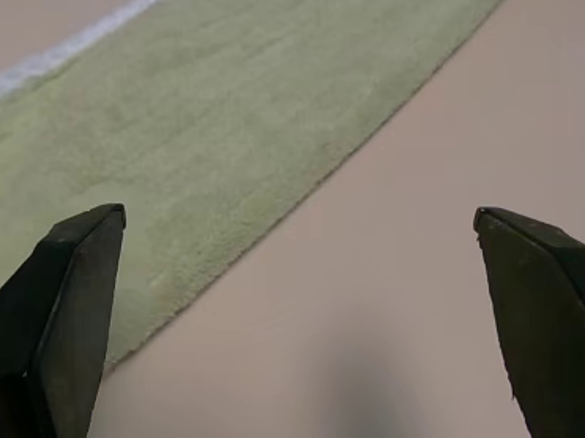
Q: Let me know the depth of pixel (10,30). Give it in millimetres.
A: About 266 millimetres from the camera.
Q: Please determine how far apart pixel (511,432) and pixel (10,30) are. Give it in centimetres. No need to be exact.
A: Approximately 25 centimetres.
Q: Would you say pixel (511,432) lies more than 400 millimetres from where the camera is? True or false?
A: false
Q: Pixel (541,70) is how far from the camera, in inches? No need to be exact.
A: 11 inches, roughly.
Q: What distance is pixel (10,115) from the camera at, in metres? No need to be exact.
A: Looks like 0.23 metres.
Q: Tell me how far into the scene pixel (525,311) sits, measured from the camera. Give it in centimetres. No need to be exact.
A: Looks like 11 centimetres.
